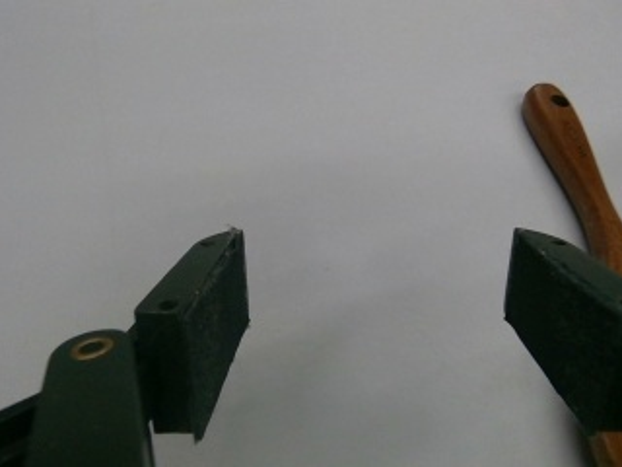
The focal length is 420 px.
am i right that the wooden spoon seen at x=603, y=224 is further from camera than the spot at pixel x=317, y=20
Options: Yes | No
No
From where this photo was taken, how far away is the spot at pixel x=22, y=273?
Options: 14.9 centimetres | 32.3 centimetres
14.9 centimetres
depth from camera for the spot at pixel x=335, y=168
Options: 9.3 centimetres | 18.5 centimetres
18.5 centimetres
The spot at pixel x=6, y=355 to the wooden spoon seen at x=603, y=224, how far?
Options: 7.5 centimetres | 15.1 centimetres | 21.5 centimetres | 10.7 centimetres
21.5 centimetres
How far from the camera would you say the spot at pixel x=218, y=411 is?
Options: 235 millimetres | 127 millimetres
127 millimetres
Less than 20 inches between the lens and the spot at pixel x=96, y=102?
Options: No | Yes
Yes
